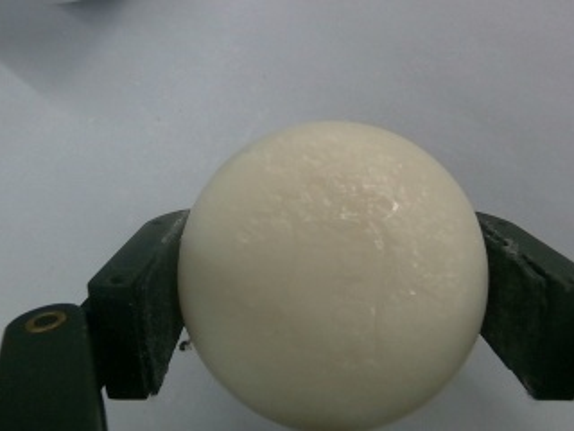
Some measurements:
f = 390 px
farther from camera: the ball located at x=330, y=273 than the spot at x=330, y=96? No
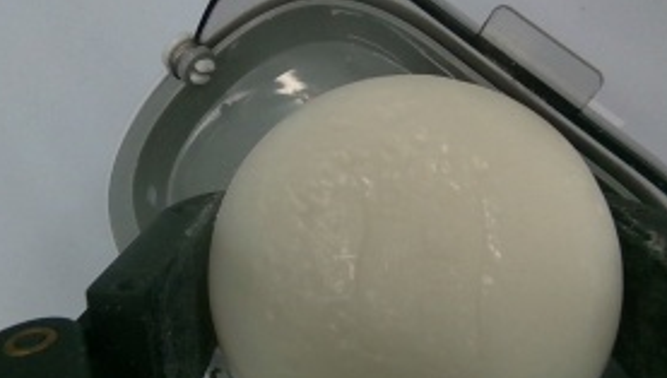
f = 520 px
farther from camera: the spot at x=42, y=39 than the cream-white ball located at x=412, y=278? Yes
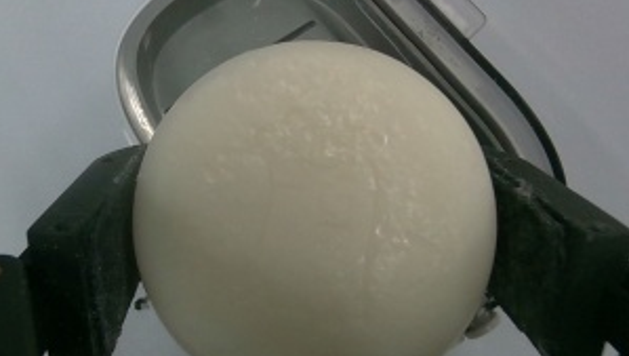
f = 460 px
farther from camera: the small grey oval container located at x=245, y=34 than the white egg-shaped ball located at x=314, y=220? Yes
